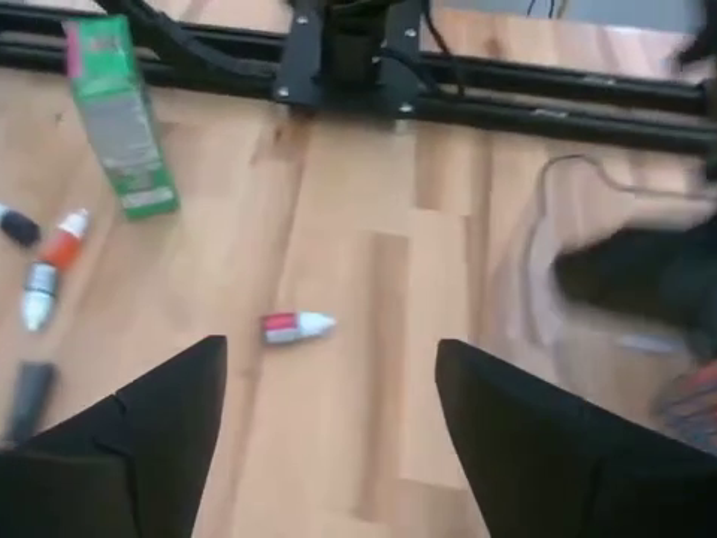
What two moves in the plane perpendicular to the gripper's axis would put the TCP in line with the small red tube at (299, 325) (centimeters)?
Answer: Left 0.9 cm; down 8.9 cm
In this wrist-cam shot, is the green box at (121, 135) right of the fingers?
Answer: No
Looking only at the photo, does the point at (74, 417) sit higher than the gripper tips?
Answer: No
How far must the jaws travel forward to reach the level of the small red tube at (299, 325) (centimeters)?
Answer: 19.1 cm
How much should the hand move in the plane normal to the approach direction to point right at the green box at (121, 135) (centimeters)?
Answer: Left 12.2 cm; up 2.9 cm
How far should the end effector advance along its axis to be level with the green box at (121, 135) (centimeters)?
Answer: 22.1 cm
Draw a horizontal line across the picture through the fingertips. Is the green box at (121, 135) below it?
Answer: No
